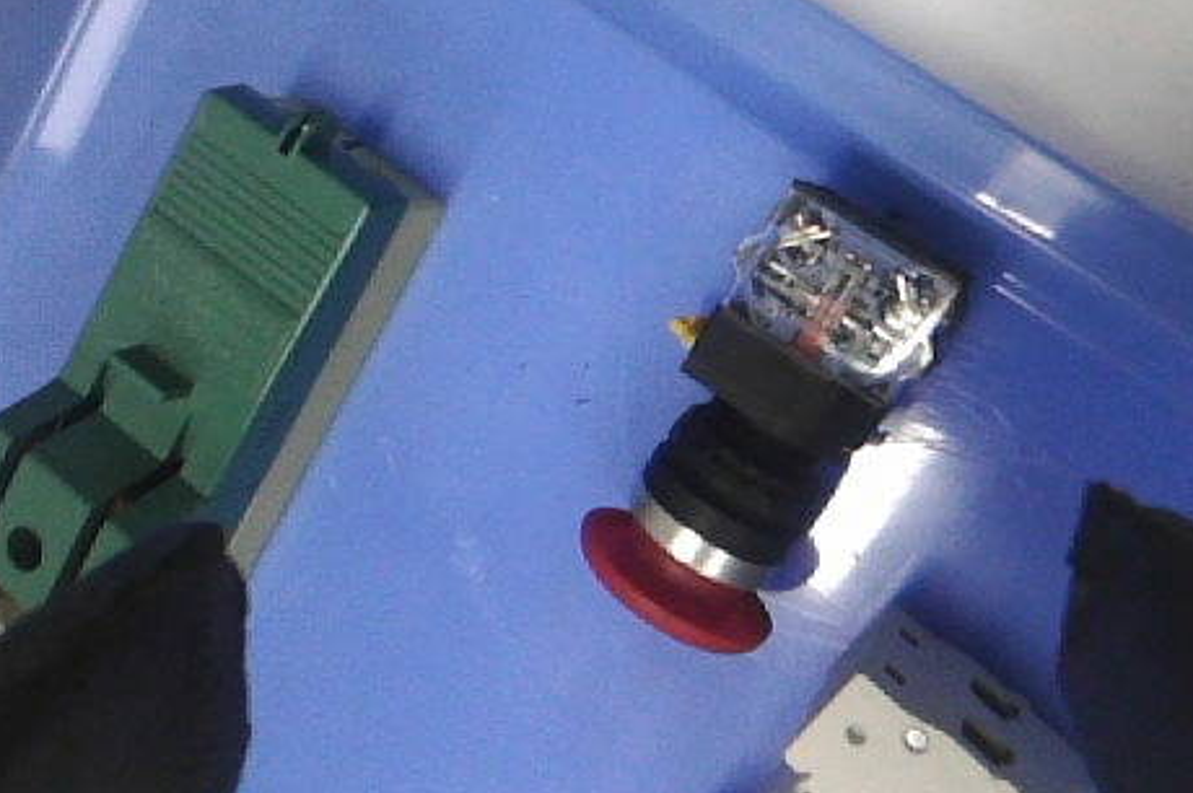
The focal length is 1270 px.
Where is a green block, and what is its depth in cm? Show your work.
Location: (271, 257)
Endpoints: (96, 306), (312, 450)
Apparent span = sqrt((312 - 96)^2 + (450 - 306)^2) = 260 px
True span ≈ 4.8 cm
Distance = focal length * true span / apparent span = 1270 * 4.8 / 260 = 23.4 cm
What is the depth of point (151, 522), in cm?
21.8
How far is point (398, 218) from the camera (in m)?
0.229
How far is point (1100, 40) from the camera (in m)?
0.206
